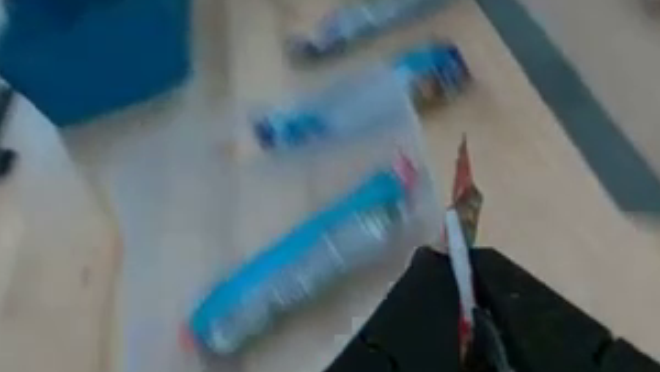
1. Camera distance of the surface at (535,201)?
34.0 cm
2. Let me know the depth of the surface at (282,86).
48.0 cm
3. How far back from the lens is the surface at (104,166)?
47.8 cm
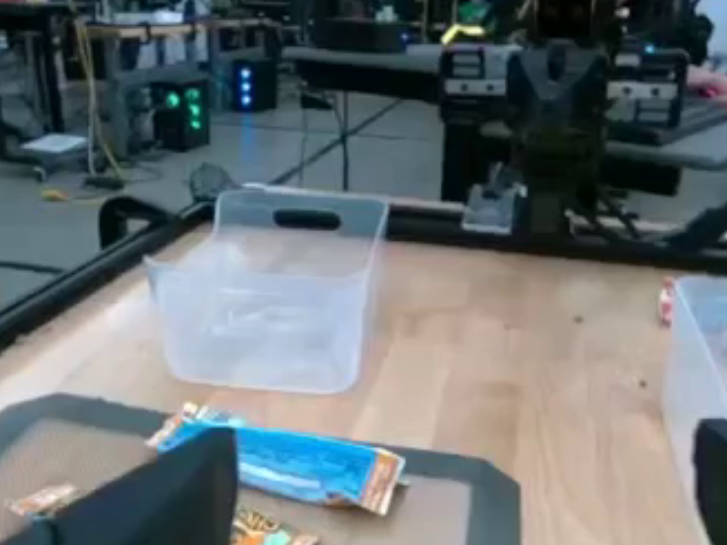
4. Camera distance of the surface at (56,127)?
445.0 cm
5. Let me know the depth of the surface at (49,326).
54.3 cm
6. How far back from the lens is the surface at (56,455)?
39.1 cm
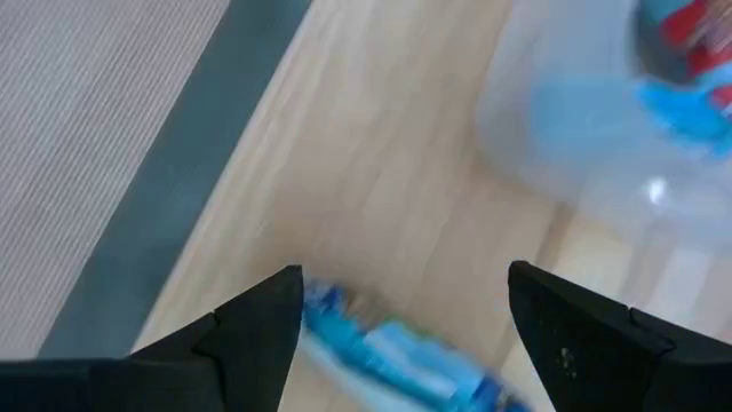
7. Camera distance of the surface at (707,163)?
18.6 cm
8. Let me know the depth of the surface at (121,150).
13.1 cm
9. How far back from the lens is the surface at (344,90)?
14.8 cm
